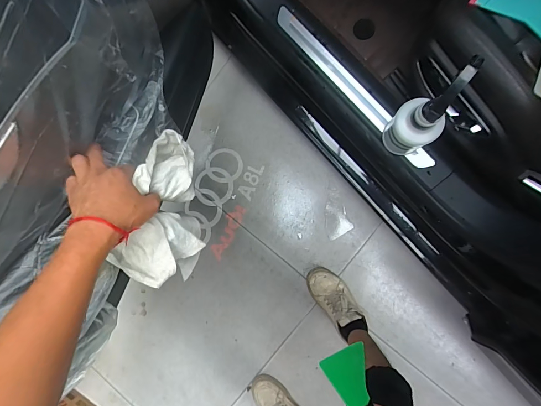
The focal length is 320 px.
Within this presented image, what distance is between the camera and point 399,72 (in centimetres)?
78.3

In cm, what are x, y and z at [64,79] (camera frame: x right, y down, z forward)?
(-23.5, -14.1, 36.7)

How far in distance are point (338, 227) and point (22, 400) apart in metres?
0.95

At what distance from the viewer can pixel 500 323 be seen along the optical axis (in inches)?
26.65

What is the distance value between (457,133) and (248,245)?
2.399 ft

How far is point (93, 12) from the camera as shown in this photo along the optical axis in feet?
1.19

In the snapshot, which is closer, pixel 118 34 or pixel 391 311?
pixel 118 34

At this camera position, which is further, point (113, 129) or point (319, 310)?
point (319, 310)

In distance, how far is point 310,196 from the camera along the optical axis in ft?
3.65

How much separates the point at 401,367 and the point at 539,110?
883 millimetres

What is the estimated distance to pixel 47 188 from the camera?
1.421 ft

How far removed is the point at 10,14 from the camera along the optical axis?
11.66 inches

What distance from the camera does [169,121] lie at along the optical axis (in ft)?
1.79

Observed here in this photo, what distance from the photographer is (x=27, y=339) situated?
0.926 ft

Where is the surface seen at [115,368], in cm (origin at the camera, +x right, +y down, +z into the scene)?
(-58.2, 62.0, 120.4)

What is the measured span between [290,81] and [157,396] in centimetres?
117.4

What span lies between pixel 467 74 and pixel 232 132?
84.6 cm

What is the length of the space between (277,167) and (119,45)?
0.76 metres

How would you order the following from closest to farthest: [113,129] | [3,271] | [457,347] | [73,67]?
[73,67] → [3,271] → [113,129] → [457,347]

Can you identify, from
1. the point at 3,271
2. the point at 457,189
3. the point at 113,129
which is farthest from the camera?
the point at 457,189

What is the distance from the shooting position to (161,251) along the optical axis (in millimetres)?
490

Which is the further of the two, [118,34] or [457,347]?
[457,347]

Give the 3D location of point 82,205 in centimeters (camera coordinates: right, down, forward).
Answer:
(-23.6, 0.3, 40.3)
